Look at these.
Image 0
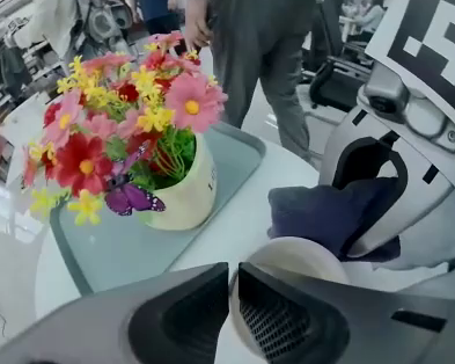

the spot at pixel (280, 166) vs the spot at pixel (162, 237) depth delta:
5.4 cm
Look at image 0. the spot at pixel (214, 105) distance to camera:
9.6 cm
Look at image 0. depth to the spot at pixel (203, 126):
9.0 cm
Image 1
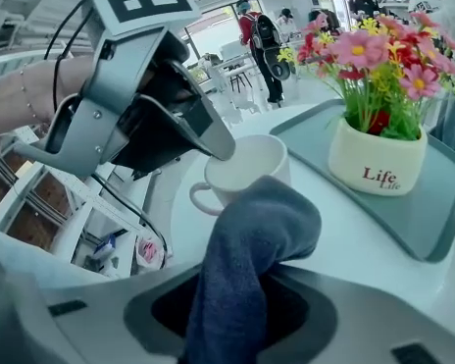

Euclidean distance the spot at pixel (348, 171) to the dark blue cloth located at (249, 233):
15.2 cm
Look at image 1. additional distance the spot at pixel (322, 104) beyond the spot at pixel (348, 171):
15.7 cm
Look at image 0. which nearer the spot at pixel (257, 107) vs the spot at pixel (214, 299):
the spot at pixel (214, 299)
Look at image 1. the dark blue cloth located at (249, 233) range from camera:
8.0 cm
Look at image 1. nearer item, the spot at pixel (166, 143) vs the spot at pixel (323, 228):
the spot at pixel (166, 143)
